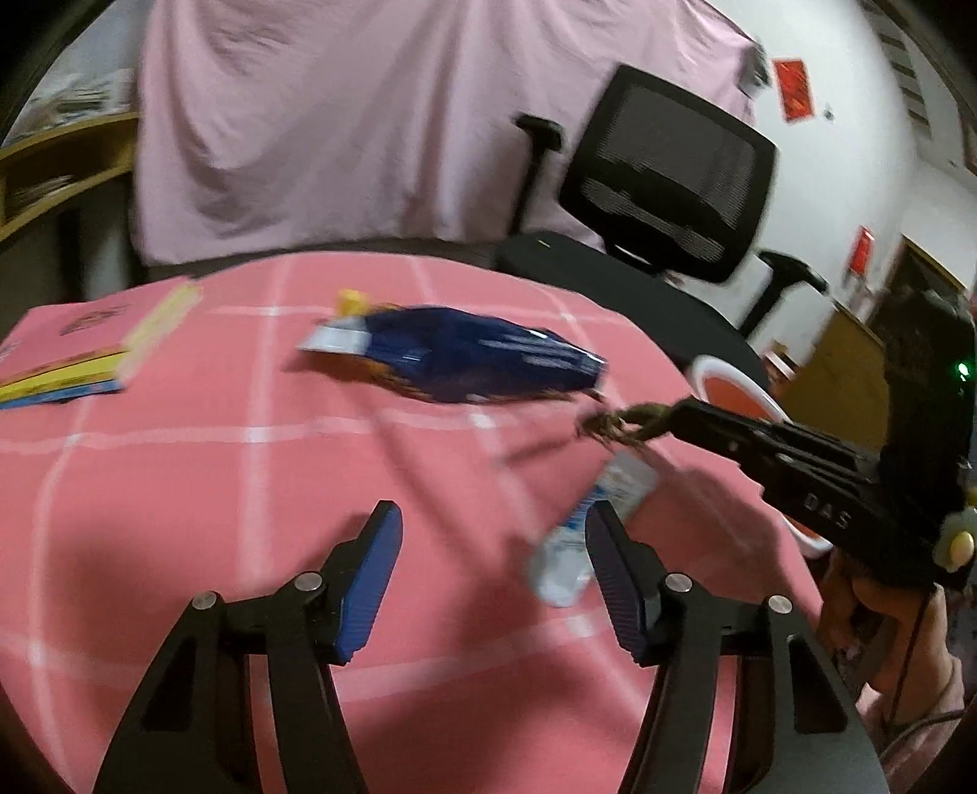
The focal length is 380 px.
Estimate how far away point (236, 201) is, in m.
0.657
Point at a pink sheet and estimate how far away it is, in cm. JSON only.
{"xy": [297, 122], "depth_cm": 59.0}
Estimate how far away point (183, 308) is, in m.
0.189
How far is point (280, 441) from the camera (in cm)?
13.9
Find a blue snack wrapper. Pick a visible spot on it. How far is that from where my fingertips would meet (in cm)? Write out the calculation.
Where the fingertips would meet: pixel (489, 510), depth ~ 13.1 cm
Blue snack wrapper: pixel (446, 354), depth ~ 17.1 cm
Forward = object depth - fingertip depth = 17.1 - 13.1 = 4.0 cm
Right of the fingertips ~ -2.0 cm
Down from the fingertips ~ -6.2 cm
Distance = sqrt(forward**2 + right**2 + down**2) = sqrt(4.0**2 + (-2.0)**2 + (-6.2)**2) = 7.6 cm
